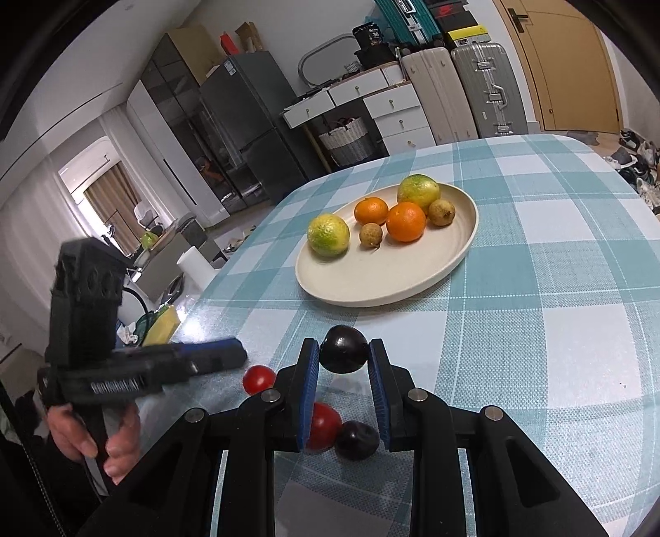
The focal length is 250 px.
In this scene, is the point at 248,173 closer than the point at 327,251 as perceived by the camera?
No

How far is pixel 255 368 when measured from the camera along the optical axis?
6.82 inches

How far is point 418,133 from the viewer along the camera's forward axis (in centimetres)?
171.9

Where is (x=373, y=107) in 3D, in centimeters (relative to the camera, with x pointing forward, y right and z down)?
(168.0, 25.6, -145.3)

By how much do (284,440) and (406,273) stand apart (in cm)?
21.4

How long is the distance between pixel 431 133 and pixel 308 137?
4.253ft

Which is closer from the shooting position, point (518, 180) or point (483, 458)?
point (483, 458)

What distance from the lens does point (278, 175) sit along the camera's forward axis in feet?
8.71

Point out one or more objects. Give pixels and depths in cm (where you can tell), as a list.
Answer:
- dark plum [344, 350]: 12.7 cm
- plate [396, 285]
- red tomato [326, 425]: 15.1 cm

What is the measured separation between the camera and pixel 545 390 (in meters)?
0.12

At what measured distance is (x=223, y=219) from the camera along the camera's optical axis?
3.77 metres

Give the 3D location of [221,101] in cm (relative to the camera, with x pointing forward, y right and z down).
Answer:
(208.6, -137.8, -210.6)

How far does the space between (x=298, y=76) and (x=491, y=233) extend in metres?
3.13

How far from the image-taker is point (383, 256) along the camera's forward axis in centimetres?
29.0

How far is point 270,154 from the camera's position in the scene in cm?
245.9

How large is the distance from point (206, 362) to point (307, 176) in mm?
2746

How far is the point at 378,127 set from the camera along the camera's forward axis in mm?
1819

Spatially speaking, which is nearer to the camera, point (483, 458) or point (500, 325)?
point (483, 458)
